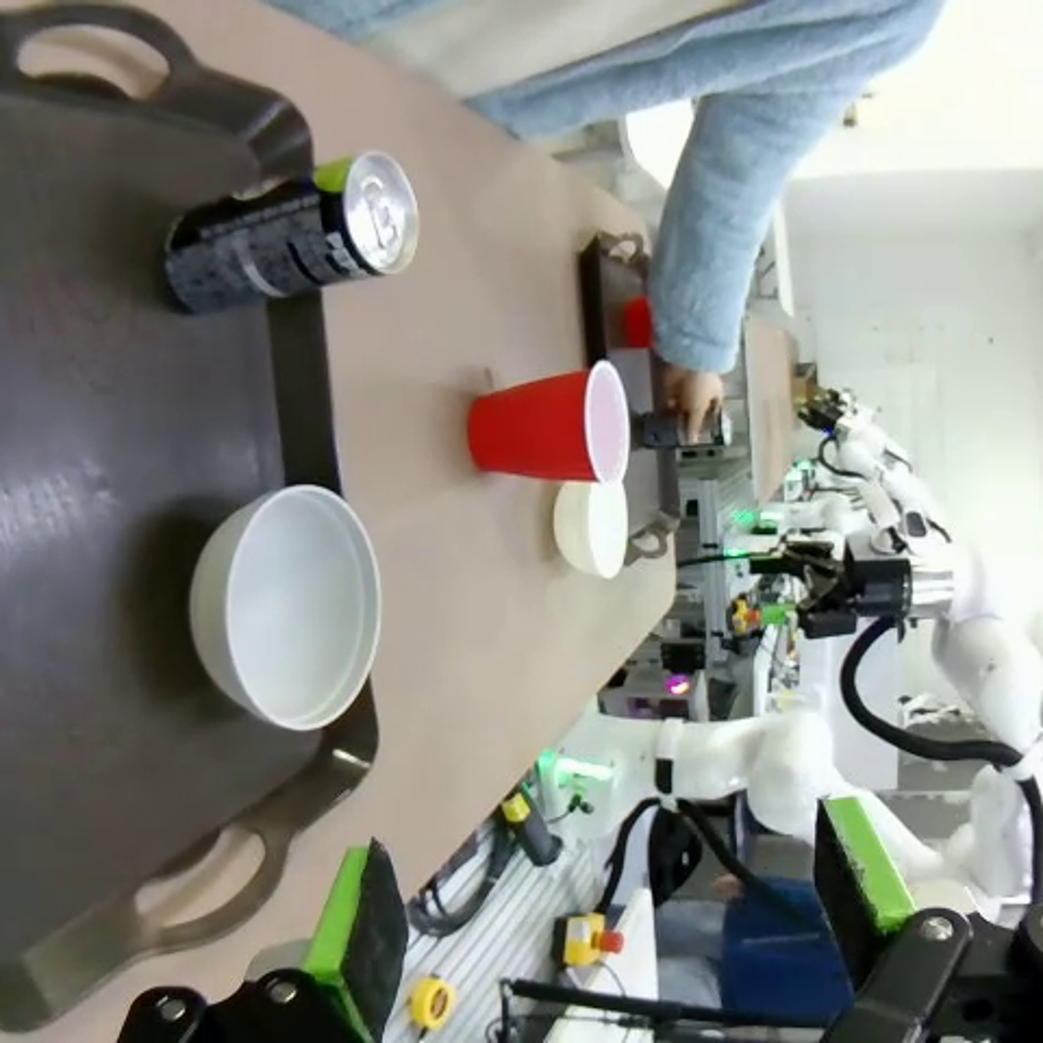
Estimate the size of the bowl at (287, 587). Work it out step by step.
Actual span ≈ 10.9 cm
Opposite edges: (284, 489), (284, 726)
Span in pixels = 726 - 489 = 237 px
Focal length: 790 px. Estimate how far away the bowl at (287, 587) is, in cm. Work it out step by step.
Depth = focal length · actual span / span in pixels = 790 · 10.9 / 237 = 36.3 cm
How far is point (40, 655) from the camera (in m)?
0.274
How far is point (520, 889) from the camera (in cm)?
99.0
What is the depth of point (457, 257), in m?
0.611
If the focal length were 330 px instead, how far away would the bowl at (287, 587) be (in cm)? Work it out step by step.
Depth = focal length · actual span / span in pixels = 330 · 10.9 / 237 = 15.2 cm
